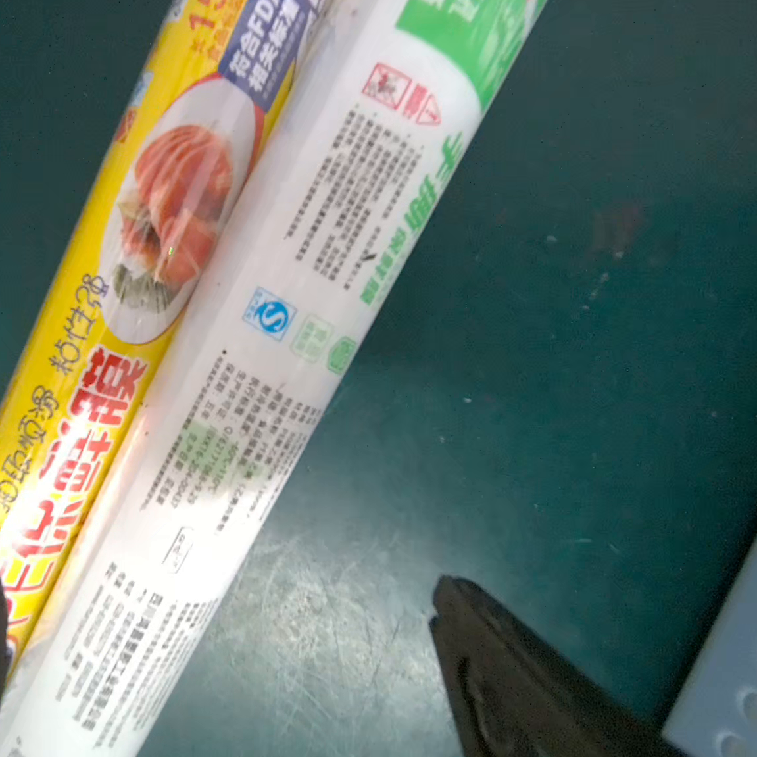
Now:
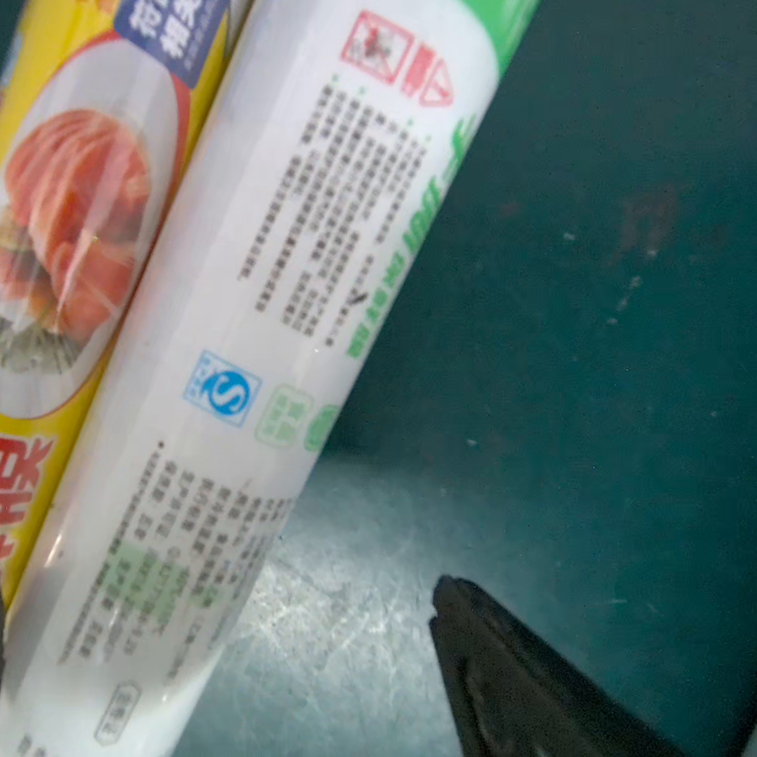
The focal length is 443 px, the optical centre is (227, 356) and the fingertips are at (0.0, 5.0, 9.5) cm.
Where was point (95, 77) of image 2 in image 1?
[201, 103]
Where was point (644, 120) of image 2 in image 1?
[614, 150]
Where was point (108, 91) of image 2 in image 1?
[210, 113]
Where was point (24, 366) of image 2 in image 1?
[135, 303]
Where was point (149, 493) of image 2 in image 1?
[213, 386]
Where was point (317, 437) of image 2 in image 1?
[338, 363]
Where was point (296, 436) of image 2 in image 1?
[320, 354]
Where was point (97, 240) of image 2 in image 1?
[193, 217]
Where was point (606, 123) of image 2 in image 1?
[583, 151]
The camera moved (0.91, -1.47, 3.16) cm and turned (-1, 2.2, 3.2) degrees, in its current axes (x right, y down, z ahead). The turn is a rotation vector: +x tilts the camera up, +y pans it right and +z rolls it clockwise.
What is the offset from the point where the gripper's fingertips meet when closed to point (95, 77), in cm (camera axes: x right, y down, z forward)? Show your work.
Same point in image 1: (201, 103)
Lens distortion: small
Without the rotation = (201, 103) rotated by (1, -2.2, -3.2) degrees = (169, 94)
Disparity in x = 169 − 95 = 74 px
Pixels from centre = 169 − 227 = -58 px
Depth = (focal length × move right − pixels from centre × move ahead) / disparity = (443 × 0.91 − (-58) × 3.16) / 74 = (403.13 − (-183.28)) / 74 = 586.41 / 74 = 7.9 cm
Right of the camera ≈ -2.4 cm
Down from the camera ≈ -4.7 cm
From the fingertips = (right, down, depth) − fingertips = (-2.4, -4.7, 7.9) − (0.0, 5.0, 9.5) = (-2.4, -9.7, -1.6) cm
Between the fingers? no
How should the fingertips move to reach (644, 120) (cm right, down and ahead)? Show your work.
Same point in image 1: (614, 150)
Lens distortion: small
Without the rotation = (614, 150) rotated by (1, -2.2, -3.2) degrees = (576, 127)
Disparity in x = 576 − 644 = -68 px
Pixels from centre = 576 − 227 = 349 px
Depth = (focal length × move right − pixels from centre × move ahead) / disparity = (443 × 0.91 − 349 × 3.16) / (-68) = (403.13 − 1102.84) / (-68) = -699.71 / (-68) = 10.3 cm
Right of the camera ≈ 9.8 cm
Down from the camera ≈ -5.2 cm
From the fingertips = (right, down, depth) − fingertips = (9.8, -5.2, 10.3) − (0.0, 5.0, 9.5) = (9.8, -10.2, 0.8) cm
Between the fingers? no
